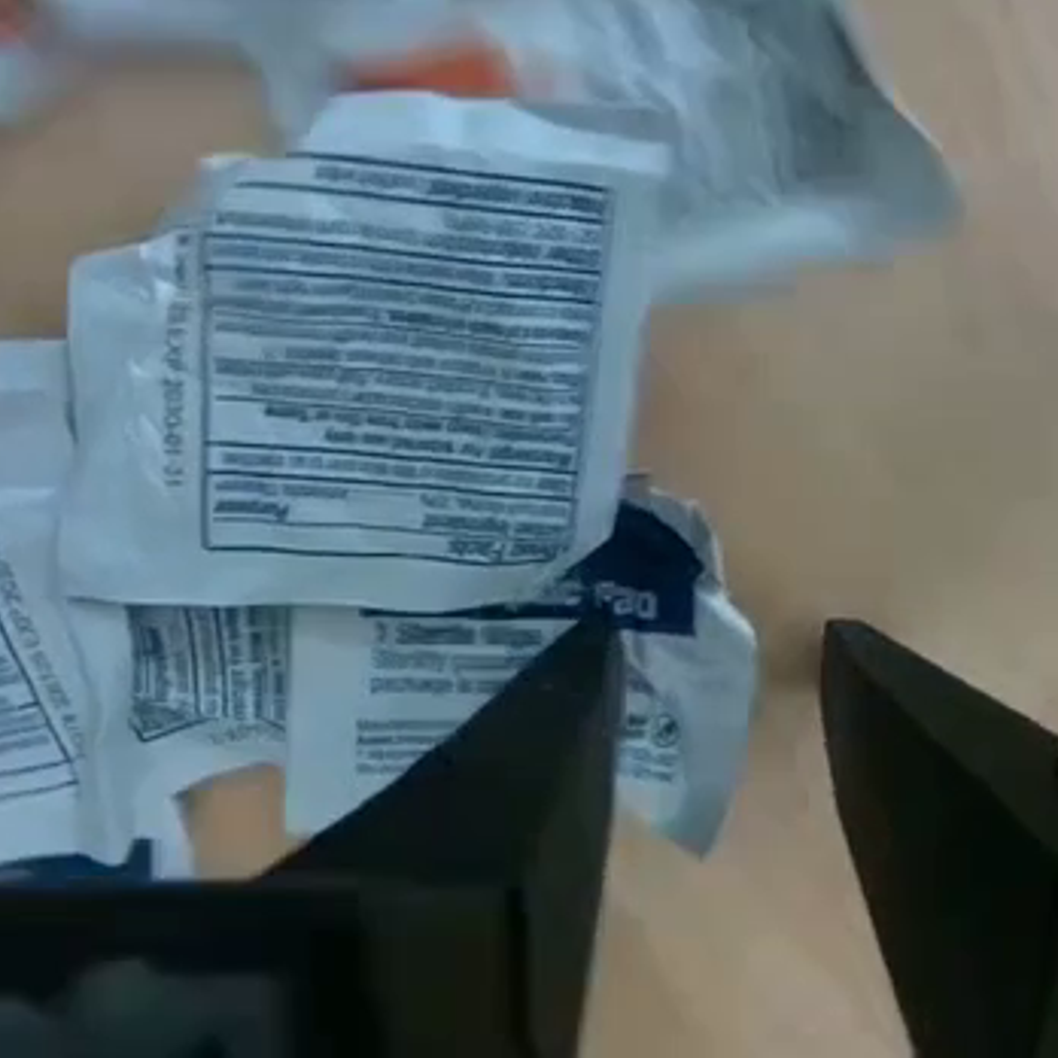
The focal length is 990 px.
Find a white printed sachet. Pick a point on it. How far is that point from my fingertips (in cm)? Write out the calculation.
Where the fingertips would meet: at (738, 681), depth: about 10.9 cm
White printed sachet: at (308, 445), depth: about 10.3 cm
Forward = object depth - fingertip depth = 10.3 - 10.9 = -0.6 cm
Right of the fingertips: about -4.5 cm
Down from the fingertips: about -2.5 cm
Distance = sqrt(forward^2 + right^2 + down^2) = sqrt((-0.6)^2 + (-4.5)^2 + (-2.5)^2) = 5.2 cm
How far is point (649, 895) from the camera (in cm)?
11.1
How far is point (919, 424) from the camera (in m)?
0.099
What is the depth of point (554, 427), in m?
0.096
